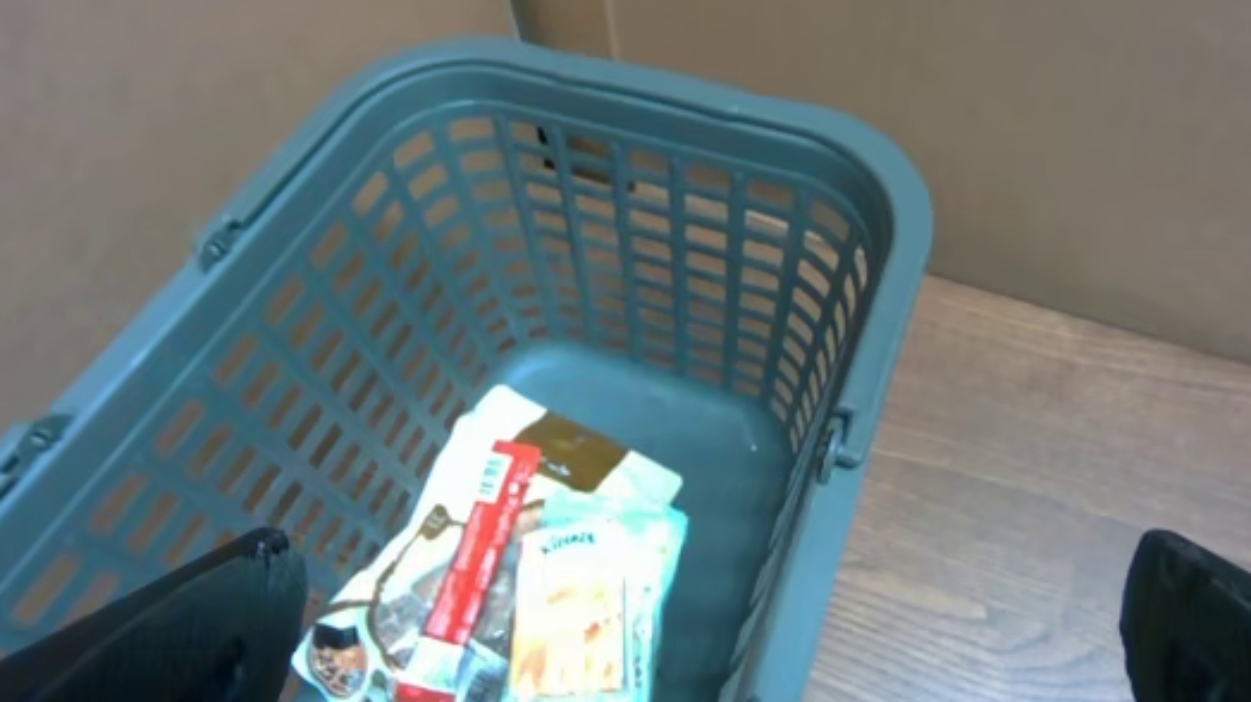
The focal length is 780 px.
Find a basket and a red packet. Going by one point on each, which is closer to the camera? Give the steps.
Basket: at (617, 237), depth ≈ 47.5 cm
Red packet: at (430, 674), depth ≈ 43.1 cm
Compare the depths: 43.1 < 47.5
Closer to the camera: red packet
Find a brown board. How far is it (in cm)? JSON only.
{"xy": [1147, 46], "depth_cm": 45.4}
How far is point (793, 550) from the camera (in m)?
0.259
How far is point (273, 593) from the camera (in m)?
0.090
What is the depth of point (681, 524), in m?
0.402
